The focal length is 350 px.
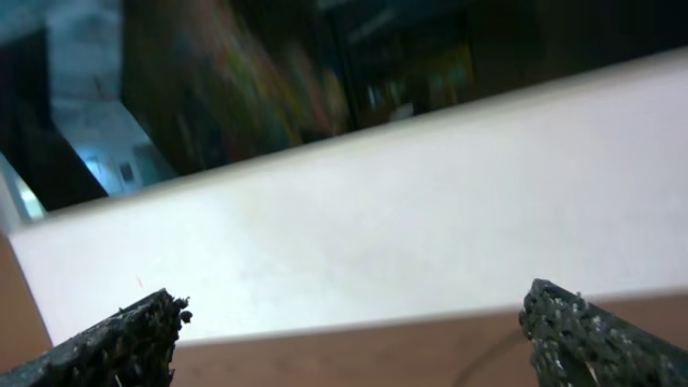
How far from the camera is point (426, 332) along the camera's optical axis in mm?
636

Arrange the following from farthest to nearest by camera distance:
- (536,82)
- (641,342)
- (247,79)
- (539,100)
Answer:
(247,79)
(536,82)
(539,100)
(641,342)

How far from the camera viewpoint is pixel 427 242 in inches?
25.83

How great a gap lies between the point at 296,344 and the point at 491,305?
1.289 ft

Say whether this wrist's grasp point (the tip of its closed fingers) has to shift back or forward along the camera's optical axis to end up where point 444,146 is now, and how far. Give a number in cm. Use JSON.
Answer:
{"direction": "forward", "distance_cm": 52.2}

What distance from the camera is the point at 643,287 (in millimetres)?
591

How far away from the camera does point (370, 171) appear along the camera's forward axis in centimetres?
65.2

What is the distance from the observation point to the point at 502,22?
0.64 metres

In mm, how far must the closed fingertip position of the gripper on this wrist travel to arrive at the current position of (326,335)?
674

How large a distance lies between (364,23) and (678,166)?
23.35 inches

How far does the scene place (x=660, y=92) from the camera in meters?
0.54

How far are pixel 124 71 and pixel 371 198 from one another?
654 millimetres

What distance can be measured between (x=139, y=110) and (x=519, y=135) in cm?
81.9

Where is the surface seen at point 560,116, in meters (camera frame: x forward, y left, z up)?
(0.570, -0.363, 0.124)

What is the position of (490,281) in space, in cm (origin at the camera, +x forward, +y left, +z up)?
(64.5, -27.9, -16.6)

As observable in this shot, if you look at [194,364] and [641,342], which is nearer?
[641,342]

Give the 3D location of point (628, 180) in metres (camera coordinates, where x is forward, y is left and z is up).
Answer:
(0.566, -0.472, 0.020)

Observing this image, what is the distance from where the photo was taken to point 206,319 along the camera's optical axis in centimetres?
80.1

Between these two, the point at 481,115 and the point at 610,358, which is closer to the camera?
the point at 610,358

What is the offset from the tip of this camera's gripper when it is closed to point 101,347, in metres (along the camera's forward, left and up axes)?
(-0.028, 0.046, 0.005)

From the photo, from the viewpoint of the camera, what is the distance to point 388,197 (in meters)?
0.66

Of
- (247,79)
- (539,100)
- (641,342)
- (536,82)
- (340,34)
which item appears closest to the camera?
(641,342)

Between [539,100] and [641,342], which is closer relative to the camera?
[641,342]

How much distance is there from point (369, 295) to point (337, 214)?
177mm

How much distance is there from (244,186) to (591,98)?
63.6 centimetres

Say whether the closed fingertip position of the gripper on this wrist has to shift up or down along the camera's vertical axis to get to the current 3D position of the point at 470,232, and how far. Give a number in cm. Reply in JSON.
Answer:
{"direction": "down", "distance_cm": 4.0}

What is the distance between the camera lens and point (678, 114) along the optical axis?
1.759 feet
